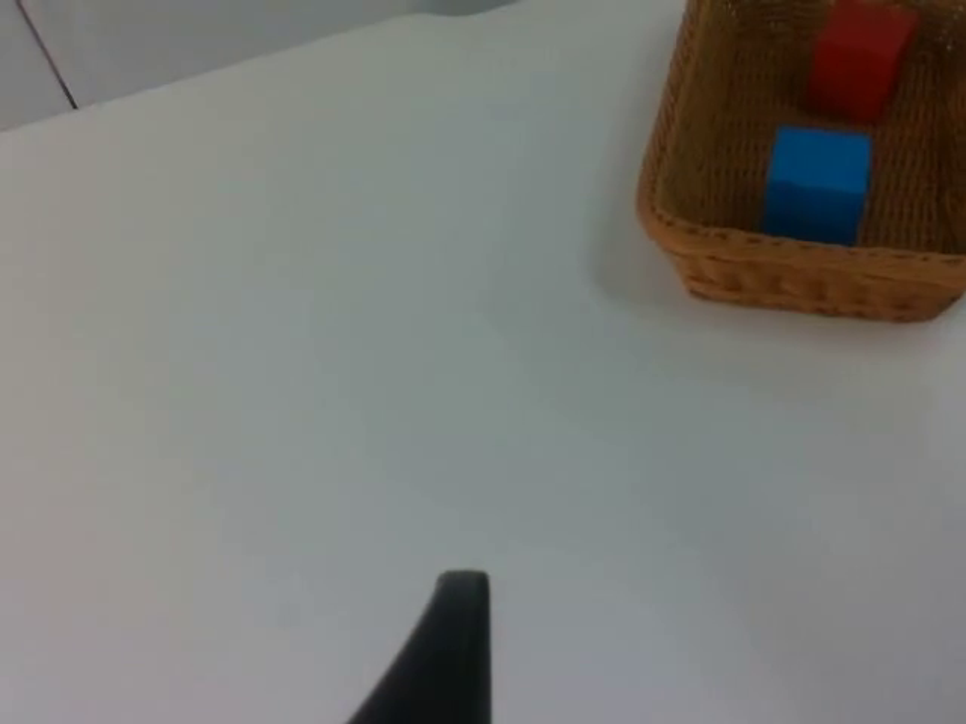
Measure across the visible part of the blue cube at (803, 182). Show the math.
Actual size ≈ 5.0 cm
Opposite edges: (767, 178), (867, 191)
Size in pixels = √((867 - 767)² + (191 - 178)²) = 101 px
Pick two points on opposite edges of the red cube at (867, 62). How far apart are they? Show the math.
Actual size ≈ 5.1 cm
Opposite edges: (815, 43), (897, 73)
Size in pixels = √((897 - 815)² + (73 - 43)²) = 87 px
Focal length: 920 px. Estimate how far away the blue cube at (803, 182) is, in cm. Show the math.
Distance = focal length × actual size / size in pixels = 920 × 5.0 / 101 = 45.5 cm
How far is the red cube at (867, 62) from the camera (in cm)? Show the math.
Distance = focal length × actual size / size in pixels = 920 × 5.1 / 87 = 53.9 cm
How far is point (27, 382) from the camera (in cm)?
53.1
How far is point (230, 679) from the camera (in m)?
0.412
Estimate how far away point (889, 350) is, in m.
0.492
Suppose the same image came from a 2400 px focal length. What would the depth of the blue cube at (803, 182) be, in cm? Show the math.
Distance = focal length × actual size / size in pixels = 2400 × 5.0 / 101 = 118.8 cm
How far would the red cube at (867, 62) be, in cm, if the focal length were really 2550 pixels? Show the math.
Distance = focal length × actual size / size in pixels = 2550 × 5.1 / 87 = 149.5 cm
